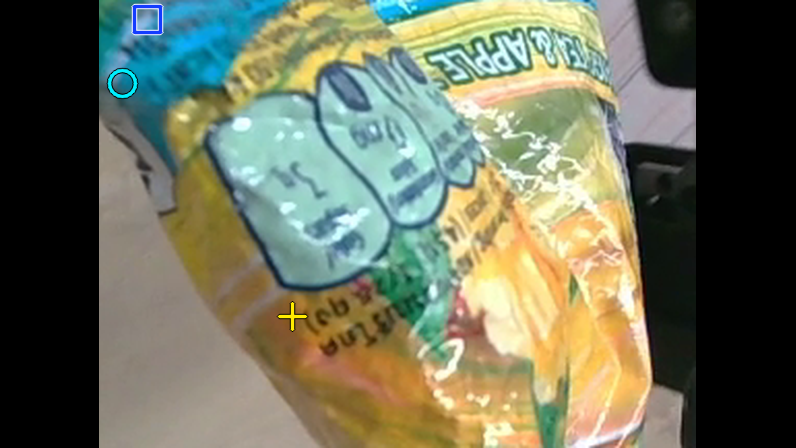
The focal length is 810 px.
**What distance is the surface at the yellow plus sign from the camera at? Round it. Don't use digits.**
Seven centimetres

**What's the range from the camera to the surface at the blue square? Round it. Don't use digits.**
Seven centimetres

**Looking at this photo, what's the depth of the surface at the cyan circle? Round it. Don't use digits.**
Seven centimetres

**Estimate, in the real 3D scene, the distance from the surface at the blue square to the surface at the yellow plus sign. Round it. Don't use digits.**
Three centimetres

